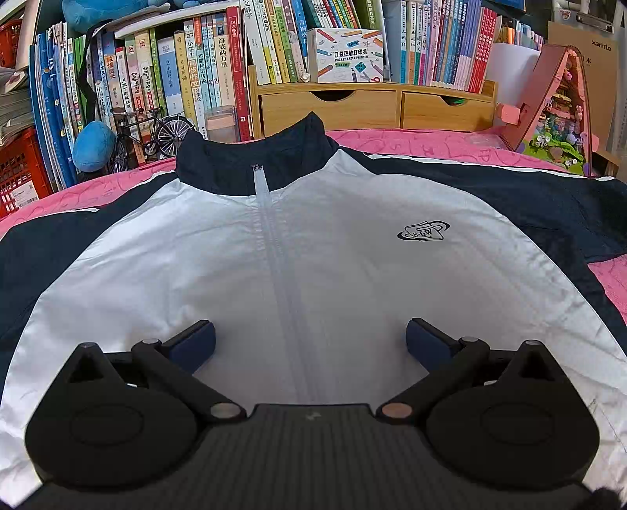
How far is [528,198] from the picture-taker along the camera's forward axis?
24.3cm

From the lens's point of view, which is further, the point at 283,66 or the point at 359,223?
the point at 283,66

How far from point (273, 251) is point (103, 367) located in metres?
0.14

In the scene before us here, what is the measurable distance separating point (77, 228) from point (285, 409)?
0.28 meters

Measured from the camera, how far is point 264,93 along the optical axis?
1.271 feet

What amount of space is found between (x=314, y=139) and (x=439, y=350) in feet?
0.90

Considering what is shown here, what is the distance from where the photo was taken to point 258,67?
16.28 inches

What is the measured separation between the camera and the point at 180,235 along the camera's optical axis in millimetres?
220

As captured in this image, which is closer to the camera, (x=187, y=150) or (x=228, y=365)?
(x=228, y=365)

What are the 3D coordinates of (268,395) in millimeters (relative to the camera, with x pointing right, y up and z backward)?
(-20, -62, -119)

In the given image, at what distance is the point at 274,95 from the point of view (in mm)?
387

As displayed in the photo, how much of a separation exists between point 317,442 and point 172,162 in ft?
1.35

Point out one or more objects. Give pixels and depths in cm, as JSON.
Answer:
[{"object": "bedspread", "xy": [431, 147], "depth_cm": 38.4}, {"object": "model bicycle", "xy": [153, 133], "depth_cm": 38.9}, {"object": "jacket", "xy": [333, 251], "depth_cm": 19.5}, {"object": "bookshelf", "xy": [188, 79], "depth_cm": 37.2}]

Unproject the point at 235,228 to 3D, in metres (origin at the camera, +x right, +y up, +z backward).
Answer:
(-0.061, 0.020, -0.224)

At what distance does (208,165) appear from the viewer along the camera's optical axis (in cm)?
28.8

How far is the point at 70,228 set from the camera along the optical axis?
0.699 feet

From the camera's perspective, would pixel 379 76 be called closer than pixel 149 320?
No

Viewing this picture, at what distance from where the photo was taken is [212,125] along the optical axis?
1.277ft
